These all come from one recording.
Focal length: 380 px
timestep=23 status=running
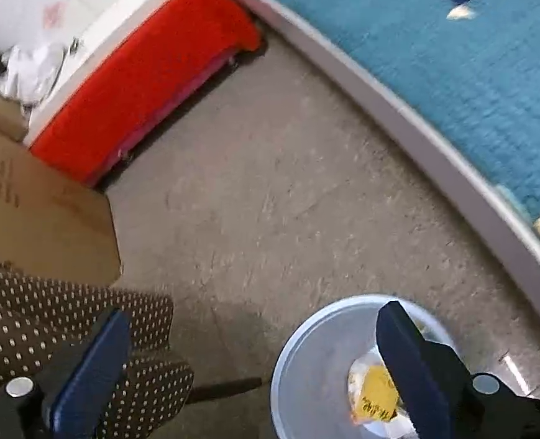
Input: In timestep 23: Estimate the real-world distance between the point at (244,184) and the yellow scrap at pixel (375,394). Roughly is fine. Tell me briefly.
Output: Somewhere around 633 mm.
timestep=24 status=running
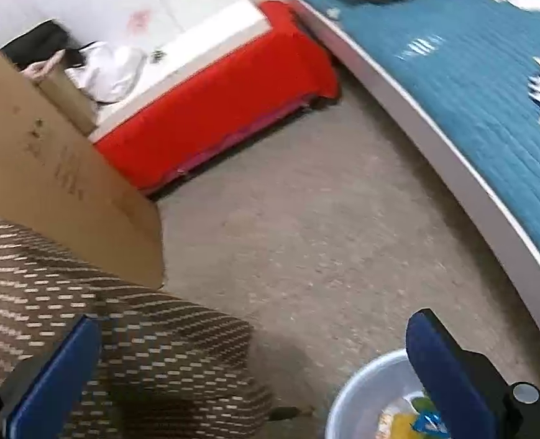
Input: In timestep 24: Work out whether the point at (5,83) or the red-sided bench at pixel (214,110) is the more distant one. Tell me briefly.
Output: My answer is the red-sided bench at pixel (214,110).
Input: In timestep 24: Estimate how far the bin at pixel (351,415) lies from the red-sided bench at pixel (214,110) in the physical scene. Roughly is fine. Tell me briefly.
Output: Roughly 970 mm in a straight line.
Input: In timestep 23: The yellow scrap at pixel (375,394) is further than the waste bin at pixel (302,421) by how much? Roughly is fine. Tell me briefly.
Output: That's about 89 mm.
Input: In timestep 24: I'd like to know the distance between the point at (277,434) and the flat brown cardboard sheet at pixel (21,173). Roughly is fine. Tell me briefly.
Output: 860 mm or so.
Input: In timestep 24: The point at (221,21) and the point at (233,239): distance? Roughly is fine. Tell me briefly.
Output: That's roughly 739 mm.
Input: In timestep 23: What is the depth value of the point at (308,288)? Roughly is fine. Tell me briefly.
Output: Maybe 813 mm.
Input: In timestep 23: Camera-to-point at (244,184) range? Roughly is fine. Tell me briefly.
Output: Estimated at 1020 mm.
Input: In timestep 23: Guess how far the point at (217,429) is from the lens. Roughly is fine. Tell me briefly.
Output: About 766 mm.
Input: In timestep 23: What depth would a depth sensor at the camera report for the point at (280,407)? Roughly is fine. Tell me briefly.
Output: It's roughly 470 mm from the lens.
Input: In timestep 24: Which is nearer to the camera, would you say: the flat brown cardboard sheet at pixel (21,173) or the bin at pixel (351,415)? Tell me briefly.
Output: I'd say the bin.
